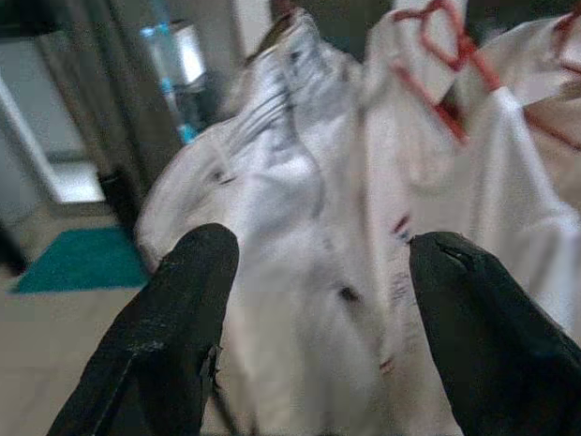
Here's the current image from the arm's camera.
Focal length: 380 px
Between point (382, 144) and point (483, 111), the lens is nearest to point (483, 111).
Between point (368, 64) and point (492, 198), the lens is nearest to point (492, 198).
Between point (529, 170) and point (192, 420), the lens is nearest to point (192, 420).
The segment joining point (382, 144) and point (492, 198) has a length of twenty centimetres.
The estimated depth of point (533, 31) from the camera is thirty centimetres.
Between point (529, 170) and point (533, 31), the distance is nineteen centimetres.
